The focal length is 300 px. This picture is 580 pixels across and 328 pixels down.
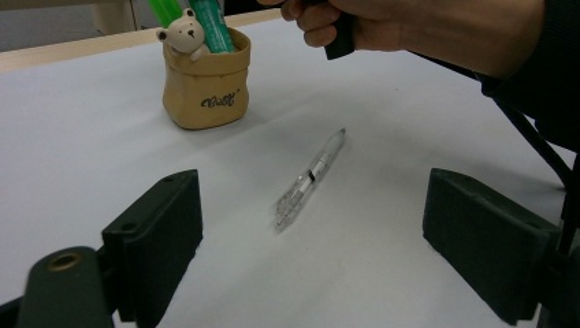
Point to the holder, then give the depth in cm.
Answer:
[205,82], 25.8 cm

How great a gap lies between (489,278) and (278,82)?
1.133 ft

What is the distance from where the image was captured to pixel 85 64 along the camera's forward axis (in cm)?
34.8

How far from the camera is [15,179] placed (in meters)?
0.218

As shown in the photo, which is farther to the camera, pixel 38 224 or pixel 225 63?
pixel 225 63

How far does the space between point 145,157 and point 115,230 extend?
20.9 centimetres

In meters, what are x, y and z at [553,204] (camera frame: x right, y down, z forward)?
(0.264, 0.041, 0.292)

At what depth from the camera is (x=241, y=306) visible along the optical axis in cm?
17.7

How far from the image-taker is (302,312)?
180mm

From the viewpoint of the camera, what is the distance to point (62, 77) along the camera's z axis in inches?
12.69

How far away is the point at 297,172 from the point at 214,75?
11.2 cm

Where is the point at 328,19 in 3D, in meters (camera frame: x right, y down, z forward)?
(0.031, -0.111, 0.228)

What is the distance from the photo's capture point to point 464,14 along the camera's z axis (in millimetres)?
207

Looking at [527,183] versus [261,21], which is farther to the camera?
[261,21]

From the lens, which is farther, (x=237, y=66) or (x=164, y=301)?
(x=237, y=66)

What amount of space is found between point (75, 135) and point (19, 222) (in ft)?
0.300

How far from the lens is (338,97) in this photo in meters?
0.380

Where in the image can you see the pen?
[311, 178]

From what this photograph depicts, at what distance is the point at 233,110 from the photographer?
11.49 inches
